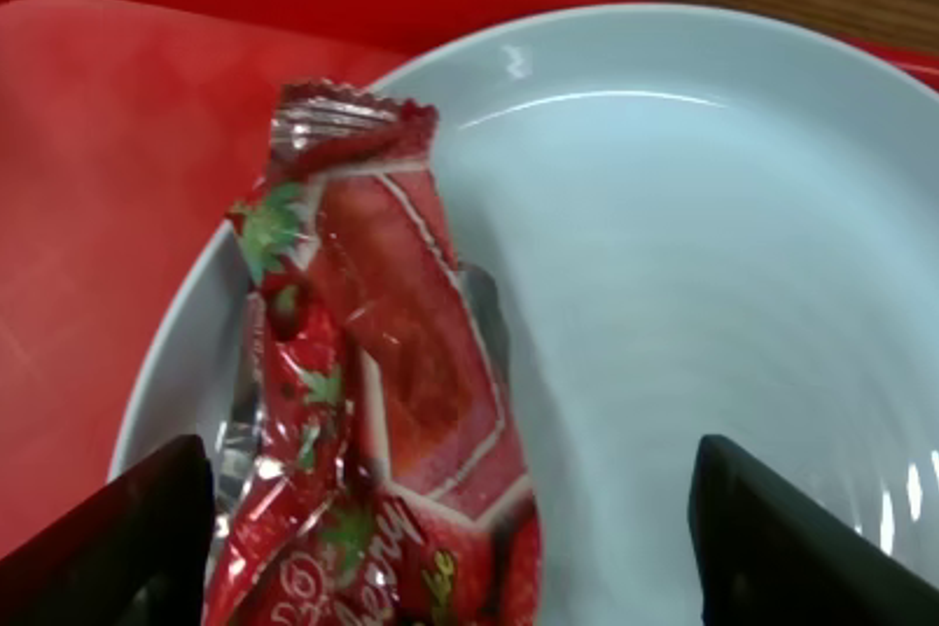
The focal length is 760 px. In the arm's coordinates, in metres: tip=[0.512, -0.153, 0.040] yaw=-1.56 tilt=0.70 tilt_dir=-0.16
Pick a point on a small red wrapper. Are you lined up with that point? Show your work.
Small red wrapper: at (381, 524)
Spot straight below the gripper: (433, 461)
Error right in the picture ≈ -0.007 m
Error up in the picture ≈ -0.010 m
Picture right, in the arm's axes = (cos(yaw), sin(yaw)) = (cos(-1.56), sin(-1.56)) = (0.011, -1.000)
Picture up, in the arm's axes = (-sin(yaw), cos(yaw)) = (1.000, 0.011)
Move = error right × picture right + error up × picture up = -0.007 × (0.011, -1.000) + (-0.010) × (1.000, 0.011) = (-0.010, 0.007) m
Goal = tip + move = (0.512, -0.153) + (-0.010, 0.007) = (0.502, -0.146) m
Length of the move = √((-0.010)² + 0.007²) = 0.012 m
Lined up (within 0.02 m)? 0.012 < 0.02, so yes
